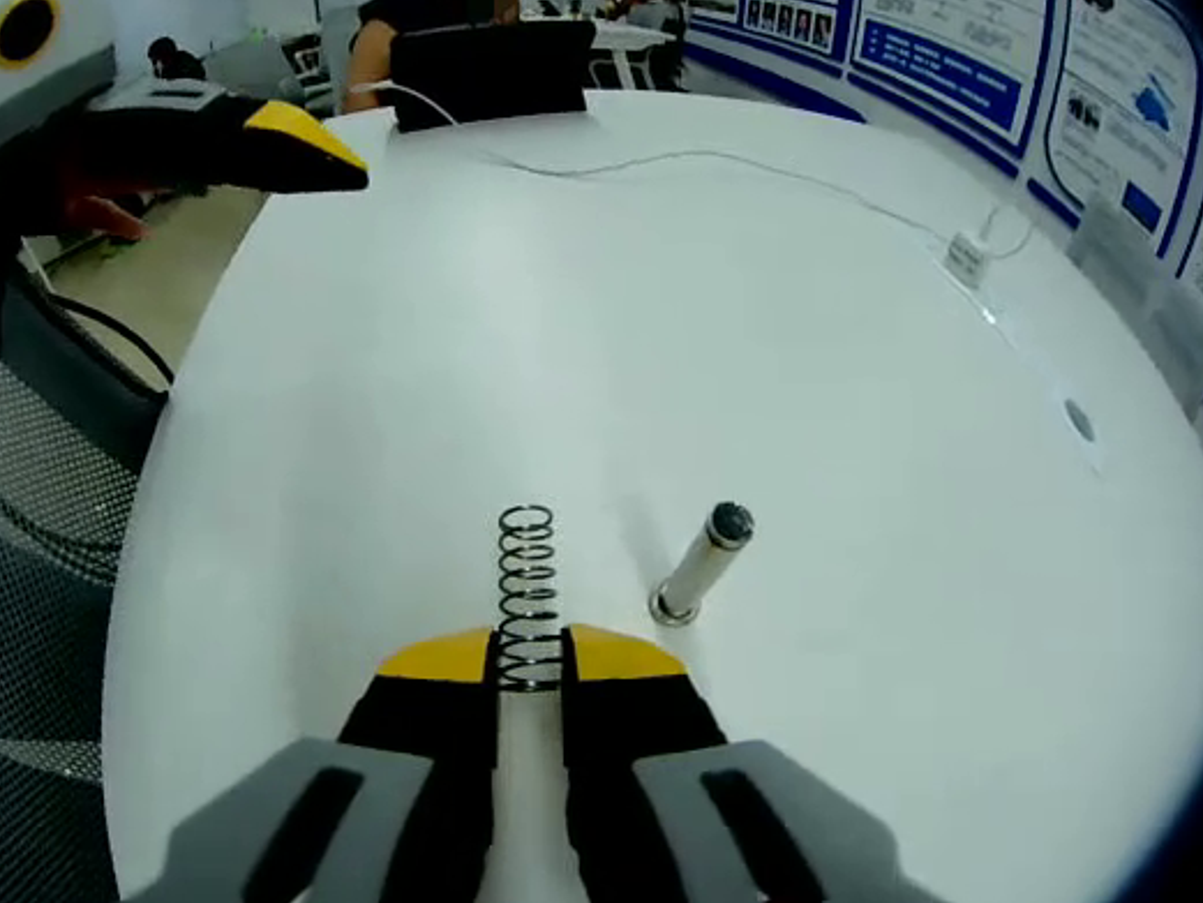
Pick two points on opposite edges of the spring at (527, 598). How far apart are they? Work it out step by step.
Real span ≈ 1.8 cm
Edge pixels: (498, 600), (554, 598)
Span in pixels = √((554 − 498)² + (600 − 598)²) = 56 px
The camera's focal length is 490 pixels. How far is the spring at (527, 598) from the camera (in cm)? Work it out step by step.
Distance from the camera = focal length × real span ÷ span in pixels = 490 × 1.8 ÷ 56 = 15.8 cm
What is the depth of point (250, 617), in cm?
13.7
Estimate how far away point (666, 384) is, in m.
0.210
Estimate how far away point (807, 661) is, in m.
0.126
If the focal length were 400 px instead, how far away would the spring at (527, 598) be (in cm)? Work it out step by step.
Distance from the camera = focal length × real span ÷ span in pixels = 400 × 1.8 ÷ 56 = 12.9 cm
